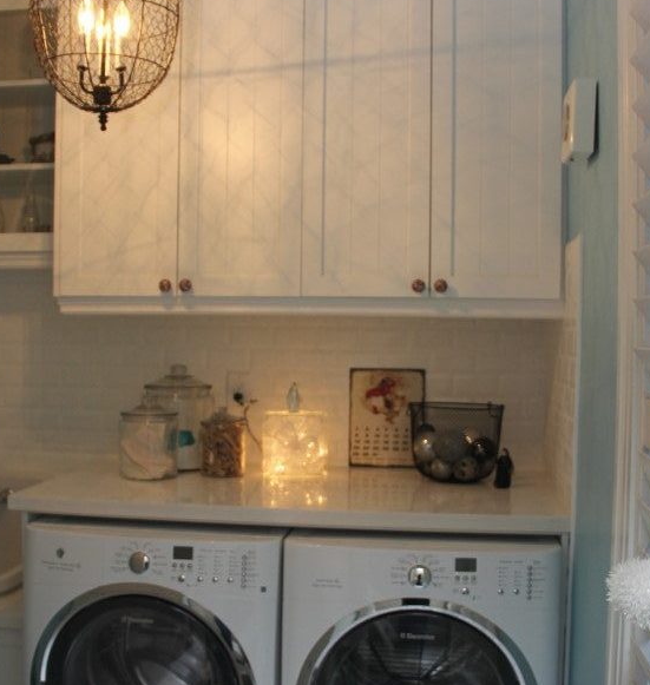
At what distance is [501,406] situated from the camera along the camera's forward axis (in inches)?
94.5

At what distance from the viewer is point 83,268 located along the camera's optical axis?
2341 millimetres

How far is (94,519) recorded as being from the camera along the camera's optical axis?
6.99 ft

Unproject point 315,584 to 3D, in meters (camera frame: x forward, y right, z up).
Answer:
(1.93, -0.02, -0.56)

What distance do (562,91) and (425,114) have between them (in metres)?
0.35

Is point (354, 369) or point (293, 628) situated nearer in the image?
point (293, 628)

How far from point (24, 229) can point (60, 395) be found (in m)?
0.59

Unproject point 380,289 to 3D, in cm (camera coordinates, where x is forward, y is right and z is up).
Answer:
(223, 15, 14)

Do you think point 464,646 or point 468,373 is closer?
point 464,646

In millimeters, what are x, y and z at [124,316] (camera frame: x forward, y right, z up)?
(2724, -659, 85)

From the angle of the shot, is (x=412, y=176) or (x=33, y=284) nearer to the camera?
(x=412, y=176)

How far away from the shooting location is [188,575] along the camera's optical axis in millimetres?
1962

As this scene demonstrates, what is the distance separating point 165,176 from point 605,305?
1252mm

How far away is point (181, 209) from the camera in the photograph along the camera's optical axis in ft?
7.55

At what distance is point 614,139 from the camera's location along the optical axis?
160cm

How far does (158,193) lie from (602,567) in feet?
4.87

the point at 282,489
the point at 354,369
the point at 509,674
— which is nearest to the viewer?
the point at 509,674

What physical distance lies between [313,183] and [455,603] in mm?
1136

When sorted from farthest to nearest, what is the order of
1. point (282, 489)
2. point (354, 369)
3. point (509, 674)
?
point (354, 369) > point (282, 489) > point (509, 674)

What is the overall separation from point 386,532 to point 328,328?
80 cm

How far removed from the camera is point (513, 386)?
257 cm

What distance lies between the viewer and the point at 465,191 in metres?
2.21

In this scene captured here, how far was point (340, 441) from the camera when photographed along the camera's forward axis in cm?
261
